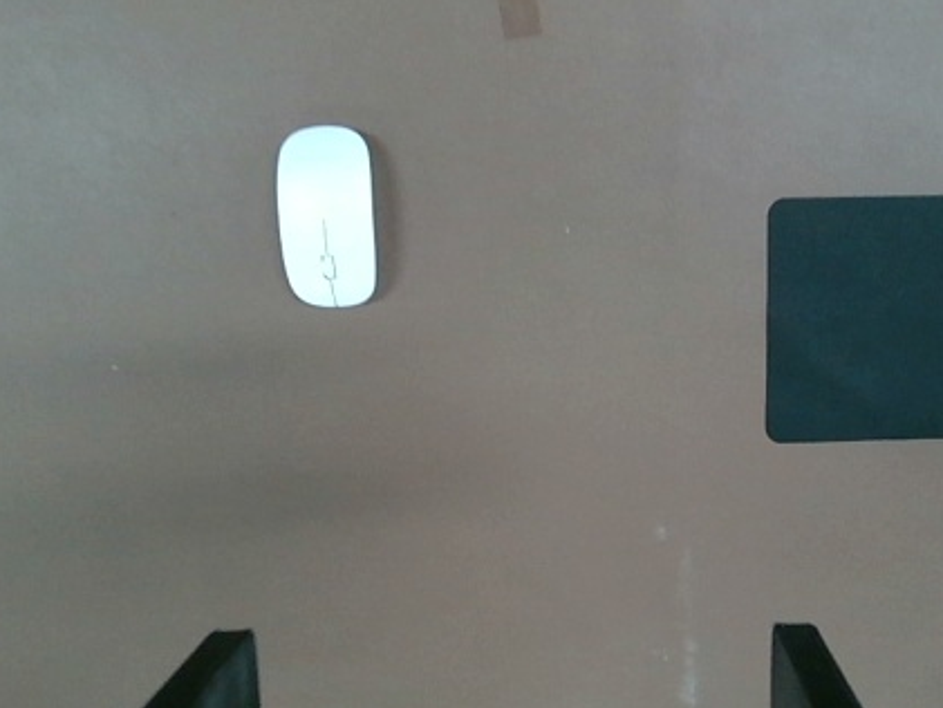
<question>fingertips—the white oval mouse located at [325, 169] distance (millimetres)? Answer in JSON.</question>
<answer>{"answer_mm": 426}</answer>
